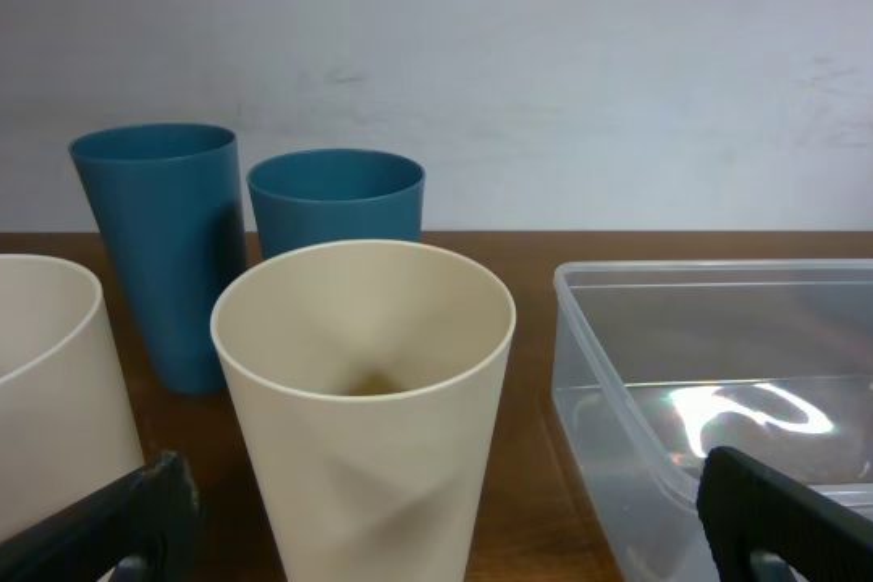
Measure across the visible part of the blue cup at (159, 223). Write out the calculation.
Physical size ~ 18.1 cm
Opposite edges: (151, 124), (173, 390)
Size in pixels = sqrt((173 - 151)**2 + (390 - 124)**2) = 267 px
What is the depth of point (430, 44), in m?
0.55
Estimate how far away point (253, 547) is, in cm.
27.2
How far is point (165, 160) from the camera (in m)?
0.28
